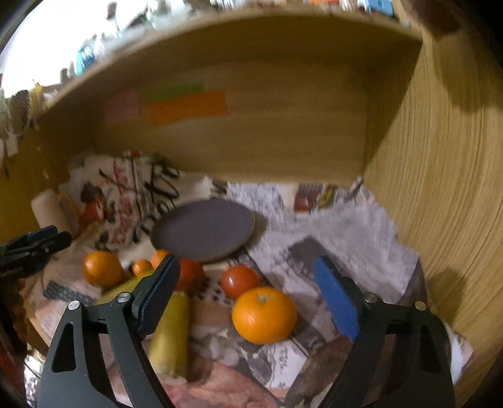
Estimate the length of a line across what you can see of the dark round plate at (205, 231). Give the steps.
True size: about 18.6 cm
Edge pixels: (152, 243), (254, 219)
Apparent size = sqrt((254 - 152)^2 + (243 - 219)^2) = 105 px
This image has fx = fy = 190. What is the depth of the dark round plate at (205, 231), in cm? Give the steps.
Depth = focal length * true size / apparent size = 190 * 18.6 / 105 = 33.7 cm
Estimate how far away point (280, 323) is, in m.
0.148
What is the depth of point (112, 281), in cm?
21.1
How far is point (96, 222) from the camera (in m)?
0.371
